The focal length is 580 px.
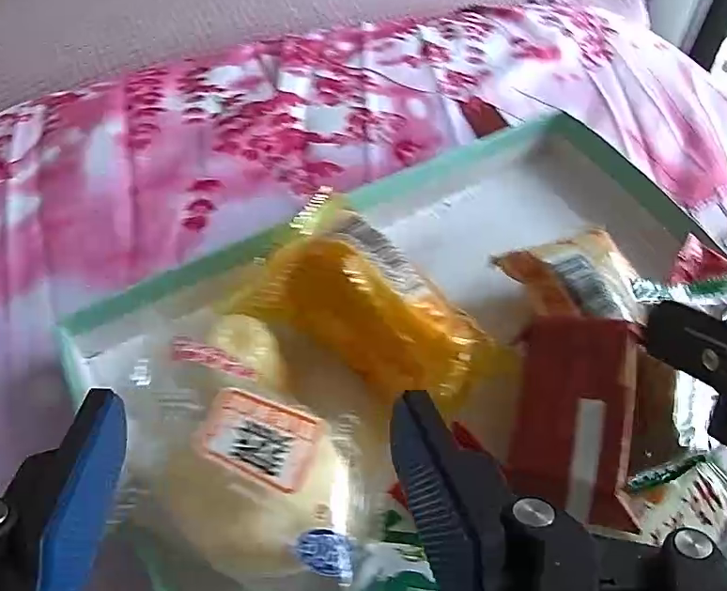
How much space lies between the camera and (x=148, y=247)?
0.263m

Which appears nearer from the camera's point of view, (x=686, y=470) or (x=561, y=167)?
(x=686, y=470)

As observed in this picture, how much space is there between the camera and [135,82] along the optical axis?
33.3 centimetres

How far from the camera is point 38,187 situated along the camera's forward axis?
0.898 ft

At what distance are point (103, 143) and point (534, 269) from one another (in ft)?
0.779

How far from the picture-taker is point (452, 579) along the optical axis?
0.082m

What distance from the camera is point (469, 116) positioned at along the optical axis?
349 millimetres

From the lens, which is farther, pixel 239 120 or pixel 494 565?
pixel 239 120

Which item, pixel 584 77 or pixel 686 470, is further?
pixel 584 77

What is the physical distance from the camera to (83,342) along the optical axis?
0.703 ft

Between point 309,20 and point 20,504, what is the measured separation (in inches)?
16.16

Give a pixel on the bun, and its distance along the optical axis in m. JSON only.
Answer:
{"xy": [248, 474], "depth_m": 0.148}

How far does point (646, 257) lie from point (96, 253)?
289 millimetres

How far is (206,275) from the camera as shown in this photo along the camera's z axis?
0.232m

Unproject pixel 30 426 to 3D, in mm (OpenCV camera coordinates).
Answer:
(-134, 56, 204)

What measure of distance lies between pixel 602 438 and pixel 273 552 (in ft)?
0.375

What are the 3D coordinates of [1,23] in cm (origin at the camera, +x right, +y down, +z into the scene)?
(-30.1, -23.4, 38.0)

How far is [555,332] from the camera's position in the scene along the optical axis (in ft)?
0.671
